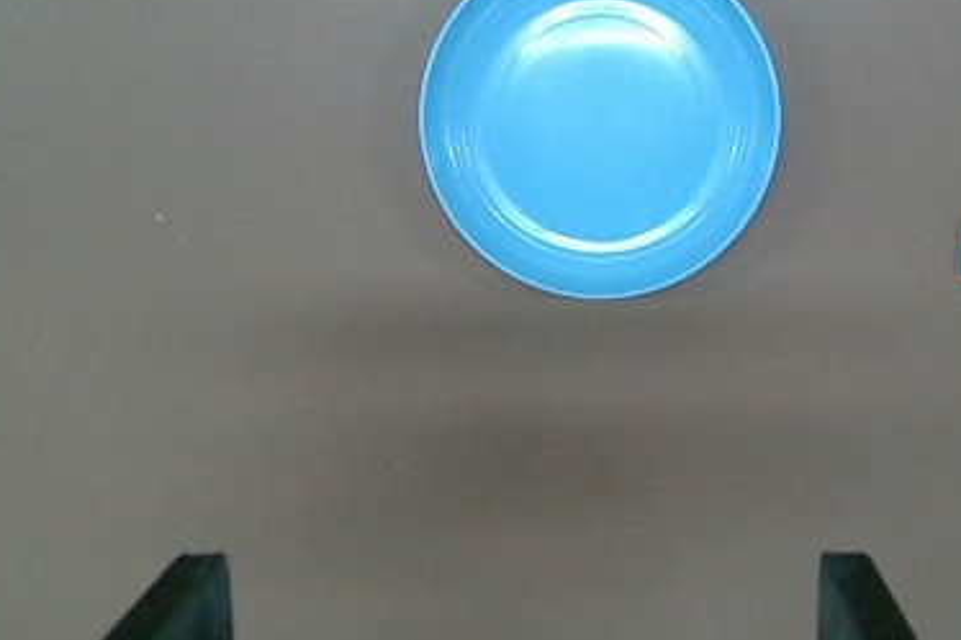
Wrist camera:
Q1. In end-effector terms, how much left/right and up/down until the tool tip points at the blue plate at pixel [597, 111]?
A1. Slide 1.3 centimeters to the right and 7.6 centimeters up.

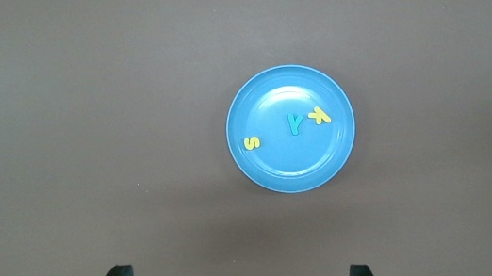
Q2. In end-effector terms, how much left/right and up/down until the tool tip points at the blue plate at pixel [291, 121]?
A2. Slide 5.0 centimeters to the right and 4.8 centimeters up.

